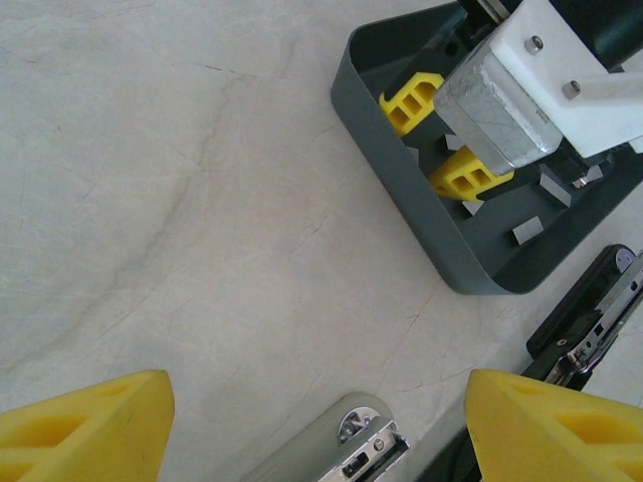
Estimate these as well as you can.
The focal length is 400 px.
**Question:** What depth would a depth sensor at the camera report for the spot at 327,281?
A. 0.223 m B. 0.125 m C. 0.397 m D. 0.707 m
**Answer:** A

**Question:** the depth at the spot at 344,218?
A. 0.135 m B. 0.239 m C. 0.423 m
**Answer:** B

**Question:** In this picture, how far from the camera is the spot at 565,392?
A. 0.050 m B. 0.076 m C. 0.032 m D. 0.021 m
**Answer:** B

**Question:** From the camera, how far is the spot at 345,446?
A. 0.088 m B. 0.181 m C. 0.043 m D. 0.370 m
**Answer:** B

